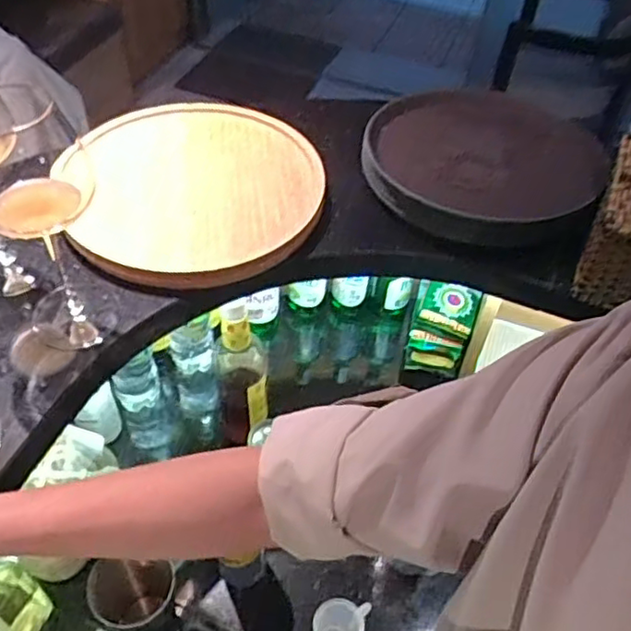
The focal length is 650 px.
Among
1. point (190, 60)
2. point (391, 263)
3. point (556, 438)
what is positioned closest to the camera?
point (556, 438)

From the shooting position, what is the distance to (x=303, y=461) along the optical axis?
413 millimetres

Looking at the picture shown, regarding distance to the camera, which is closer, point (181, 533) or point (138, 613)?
point (181, 533)

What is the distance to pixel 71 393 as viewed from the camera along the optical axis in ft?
1.842

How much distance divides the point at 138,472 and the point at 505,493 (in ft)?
0.846

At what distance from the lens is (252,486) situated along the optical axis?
0.440m

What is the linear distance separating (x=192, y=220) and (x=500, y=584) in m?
0.443

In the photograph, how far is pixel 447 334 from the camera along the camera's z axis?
0.893 meters

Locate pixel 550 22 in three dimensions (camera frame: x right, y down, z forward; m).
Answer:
(0.790, -0.985, 2.191)

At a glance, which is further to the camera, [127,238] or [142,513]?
[127,238]

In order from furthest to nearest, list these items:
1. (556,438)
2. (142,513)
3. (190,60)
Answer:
(190,60) → (142,513) → (556,438)

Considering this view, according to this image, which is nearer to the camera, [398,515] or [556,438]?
[556,438]

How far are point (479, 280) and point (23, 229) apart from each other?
1.405ft

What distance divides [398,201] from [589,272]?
195 mm

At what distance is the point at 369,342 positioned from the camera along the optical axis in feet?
3.455

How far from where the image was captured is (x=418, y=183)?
2.302 ft

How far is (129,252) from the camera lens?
612 mm

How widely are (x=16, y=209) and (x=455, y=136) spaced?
1.544ft

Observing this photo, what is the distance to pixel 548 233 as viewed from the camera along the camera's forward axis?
0.637 m

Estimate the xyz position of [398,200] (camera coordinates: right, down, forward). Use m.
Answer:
(0.085, -0.117, 0.665)

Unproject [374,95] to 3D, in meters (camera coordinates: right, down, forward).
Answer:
(0.245, -0.919, 2.720)

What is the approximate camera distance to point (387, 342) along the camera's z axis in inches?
41.41

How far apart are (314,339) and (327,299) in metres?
0.086
